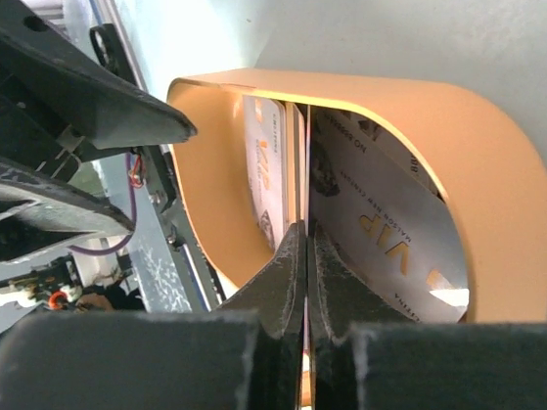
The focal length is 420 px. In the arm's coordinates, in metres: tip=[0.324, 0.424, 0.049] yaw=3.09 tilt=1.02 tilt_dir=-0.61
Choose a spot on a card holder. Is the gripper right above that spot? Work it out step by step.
Card holder: pixel (477, 154)
Going straight down, the gripper lands at: (348, 215)
Error right in the image ≈ 0.057 m
Error up in the image ≈ 0.045 m
Image right, in the arm's axes = (cos(yaw), sin(yaw)) = (cos(3.09), sin(3.09)) = (-0.999, 0.052)
Image up, in the arm's axes = (-sin(yaw), cos(yaw)) = (-0.052, -0.999)
Move = error right · image right + error up · image up = 0.057 · (-0.999, 0.052) + 0.045 · (-0.052, -0.999) = (-0.059, -0.042) m
Target = tip + move = (0.324, 0.424) + (-0.059, -0.042) = (0.265, 0.382) m
Distance to move = √((-0.059)² + (-0.042)²) = 0.072 m
Lined up (within 0.02 m)? 0.072 ≥ 0.02, so no
